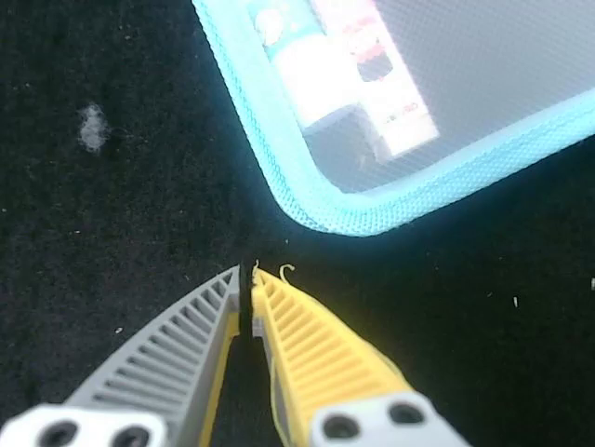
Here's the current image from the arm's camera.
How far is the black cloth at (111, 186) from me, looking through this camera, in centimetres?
Estimated at 13.7 centimetres.
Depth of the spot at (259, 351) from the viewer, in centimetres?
The depth is 13.5 centimetres.
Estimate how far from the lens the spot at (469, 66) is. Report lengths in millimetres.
Depth: 136 millimetres.
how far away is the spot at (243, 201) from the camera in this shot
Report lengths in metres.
The camera is 0.138 metres from the spot at (243, 201).
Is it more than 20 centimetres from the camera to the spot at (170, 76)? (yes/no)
No
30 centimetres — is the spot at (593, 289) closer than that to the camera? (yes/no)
Yes
